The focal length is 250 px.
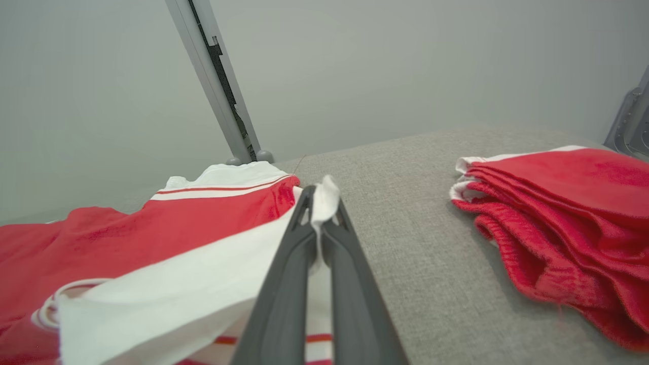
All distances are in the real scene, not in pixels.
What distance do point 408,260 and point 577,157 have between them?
6.23 inches

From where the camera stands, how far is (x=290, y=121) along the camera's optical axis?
587mm

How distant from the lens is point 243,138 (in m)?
0.618

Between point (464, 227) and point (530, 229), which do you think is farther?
point (464, 227)

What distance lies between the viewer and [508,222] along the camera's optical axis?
14.2 centimetres

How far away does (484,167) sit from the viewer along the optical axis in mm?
187

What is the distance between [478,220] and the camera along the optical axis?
0.160 meters

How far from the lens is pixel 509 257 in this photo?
13.5 cm

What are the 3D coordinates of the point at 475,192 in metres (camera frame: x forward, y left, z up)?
(0.182, -0.113, -0.010)

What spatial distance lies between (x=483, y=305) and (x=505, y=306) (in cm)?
1.1

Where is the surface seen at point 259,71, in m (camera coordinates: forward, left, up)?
(0.525, 0.133, 0.230)

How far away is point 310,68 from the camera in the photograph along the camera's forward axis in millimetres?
524

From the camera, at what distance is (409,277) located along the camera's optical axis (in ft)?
0.500

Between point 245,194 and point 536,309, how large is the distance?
23.3cm

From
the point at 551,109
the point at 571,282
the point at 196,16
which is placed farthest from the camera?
the point at 551,109

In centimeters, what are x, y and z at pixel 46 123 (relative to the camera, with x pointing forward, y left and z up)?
(51.9, 61.0, 12.4)

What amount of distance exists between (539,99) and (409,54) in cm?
33.8

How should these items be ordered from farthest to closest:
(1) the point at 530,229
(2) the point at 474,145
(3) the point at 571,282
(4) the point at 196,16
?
(4) the point at 196,16 > (2) the point at 474,145 > (1) the point at 530,229 > (3) the point at 571,282

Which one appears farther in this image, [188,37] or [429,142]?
[188,37]

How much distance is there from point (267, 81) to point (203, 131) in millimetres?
191

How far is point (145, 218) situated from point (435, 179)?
0.275 metres

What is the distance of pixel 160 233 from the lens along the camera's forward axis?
21.5 cm

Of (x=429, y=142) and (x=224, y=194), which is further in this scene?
(x=429, y=142)
